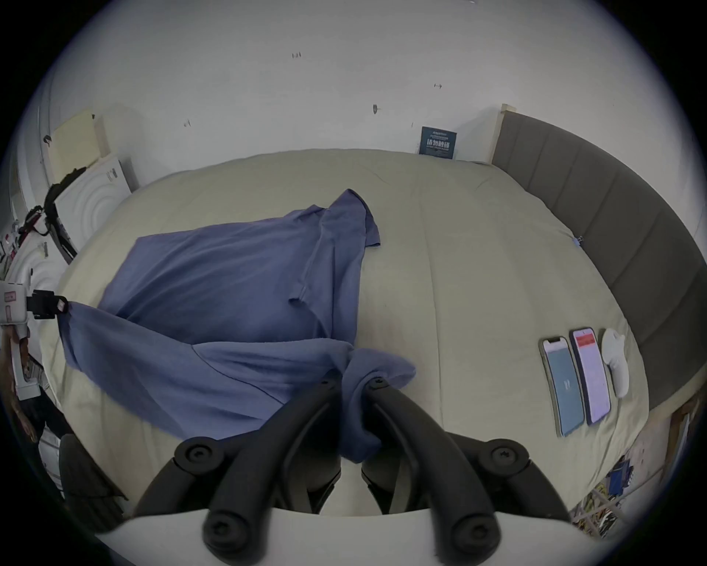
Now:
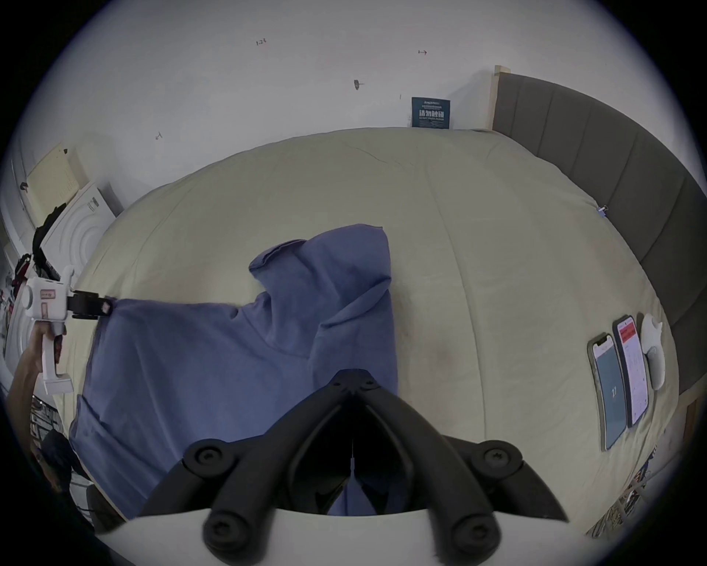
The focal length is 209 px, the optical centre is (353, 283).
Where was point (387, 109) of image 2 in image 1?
[399, 135]
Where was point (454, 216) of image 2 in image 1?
[435, 231]
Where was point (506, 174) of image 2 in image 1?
[490, 203]
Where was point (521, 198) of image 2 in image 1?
[498, 223]
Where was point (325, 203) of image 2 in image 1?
hidden
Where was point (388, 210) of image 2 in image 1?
[384, 221]
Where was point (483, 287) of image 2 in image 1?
[448, 282]
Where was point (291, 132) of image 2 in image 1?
[310, 143]
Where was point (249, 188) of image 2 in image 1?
[271, 188]
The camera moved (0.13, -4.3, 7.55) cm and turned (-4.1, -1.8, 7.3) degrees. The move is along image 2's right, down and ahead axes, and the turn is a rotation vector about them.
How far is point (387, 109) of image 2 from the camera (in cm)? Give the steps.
In image 1: (399, 135)
Lens distortion: too large to triangulate
Estimated depth: about 66.8 cm
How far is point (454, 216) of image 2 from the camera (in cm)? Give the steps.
In image 1: (435, 231)
Lens distortion: too large to triangulate
Estimated depth: about 26.4 cm
